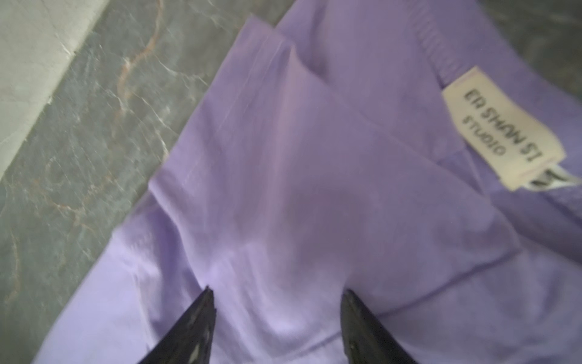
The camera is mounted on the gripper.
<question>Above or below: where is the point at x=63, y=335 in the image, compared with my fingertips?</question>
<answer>below</answer>
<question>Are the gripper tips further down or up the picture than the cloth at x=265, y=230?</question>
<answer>down</answer>
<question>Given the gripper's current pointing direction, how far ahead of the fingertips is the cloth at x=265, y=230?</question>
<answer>~0.9 inches</answer>
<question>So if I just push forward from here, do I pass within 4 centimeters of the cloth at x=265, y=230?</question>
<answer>yes</answer>
